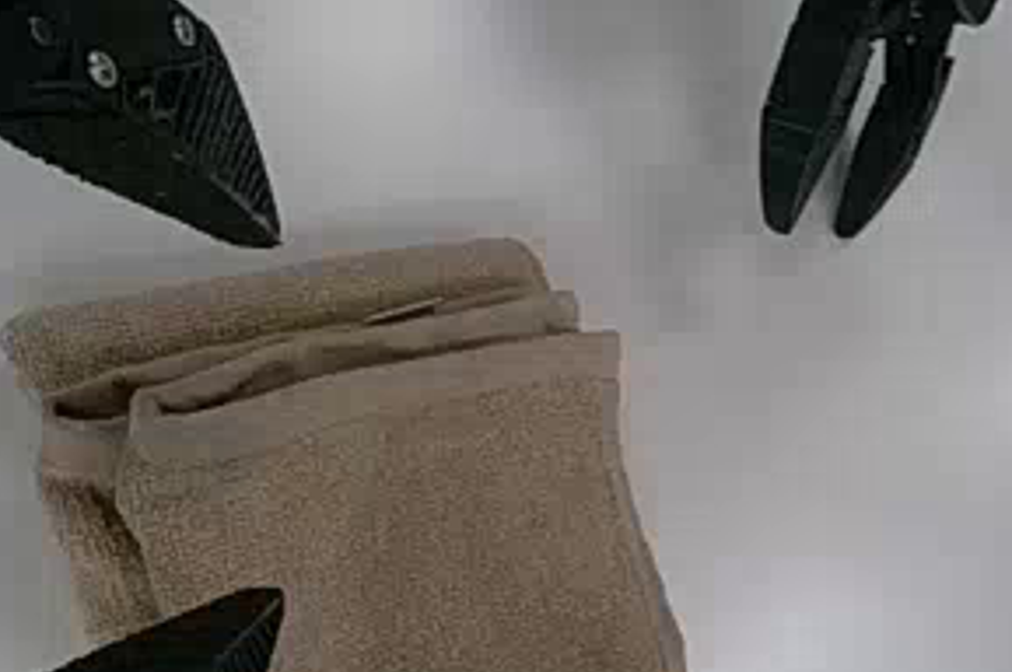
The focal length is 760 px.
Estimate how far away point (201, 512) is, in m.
0.212
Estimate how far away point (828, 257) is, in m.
0.404
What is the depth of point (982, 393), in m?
0.457
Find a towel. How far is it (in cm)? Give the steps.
Location: (330, 425)
Edges: (85, 608), (627, 495)
Size in the image = sqrt((627 - 85)^2 + (608 - 495)^2) = 554 px
Physical size: about 17.7 cm
Depth = focal length * physical size / size in the image = 760 * 17.7 / 554 = 24.3 cm
